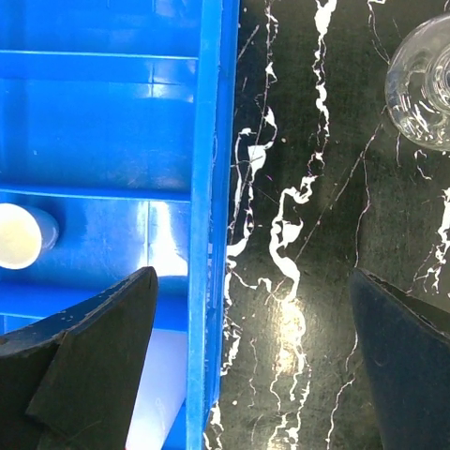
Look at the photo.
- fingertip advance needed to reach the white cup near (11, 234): 7.8 cm
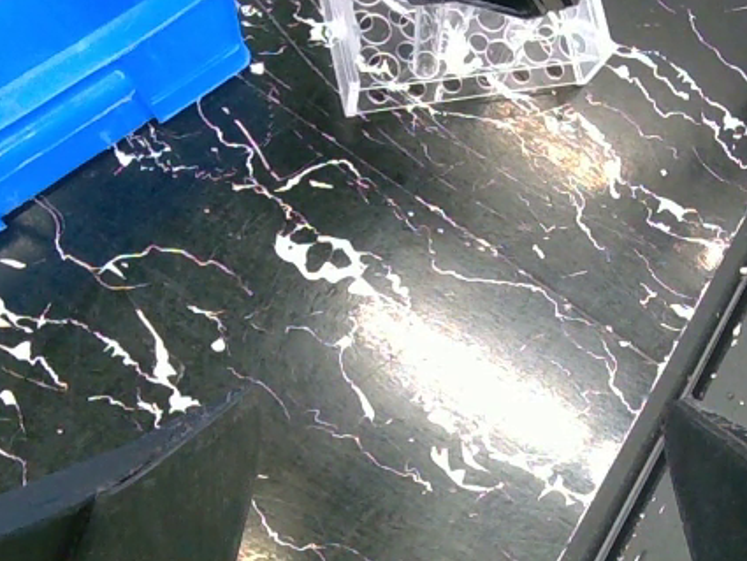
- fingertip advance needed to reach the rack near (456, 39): 26.2 cm
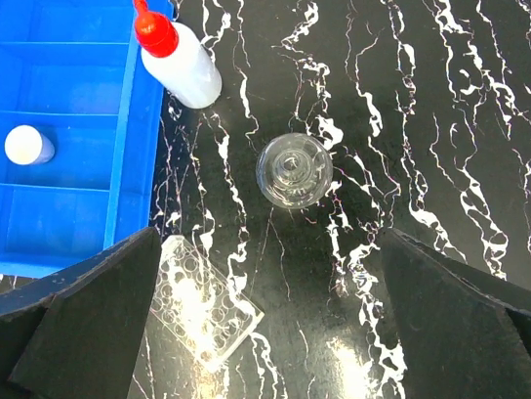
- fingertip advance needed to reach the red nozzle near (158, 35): 23.6 cm
